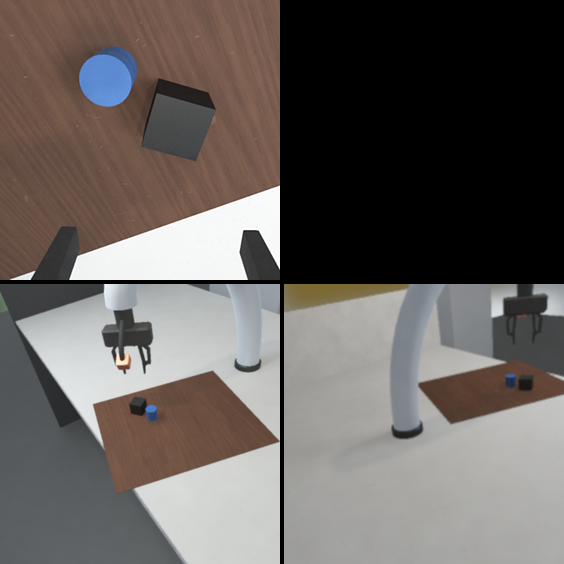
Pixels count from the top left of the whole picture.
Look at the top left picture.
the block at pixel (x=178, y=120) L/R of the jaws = Right.
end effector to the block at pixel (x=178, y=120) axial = 0.108 metres.
